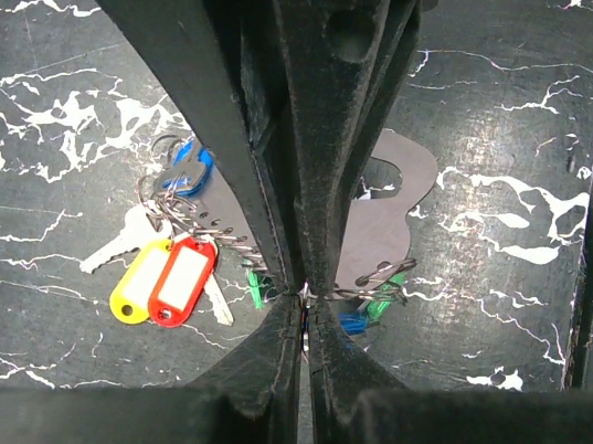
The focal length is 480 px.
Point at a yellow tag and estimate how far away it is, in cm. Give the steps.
Location: (129, 295)
Edges: (124, 323), (150, 242)
Apparent size = √((150 − 124)² + (323 − 242)²) = 85 px
Real size ≈ 4.4 cm
Distance from the camera = focal length × real size ÷ apparent size = 480 × 4.4 ÷ 85 = 24.8 cm
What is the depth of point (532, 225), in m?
0.236
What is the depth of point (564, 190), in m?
0.236
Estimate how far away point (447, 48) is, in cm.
24.7
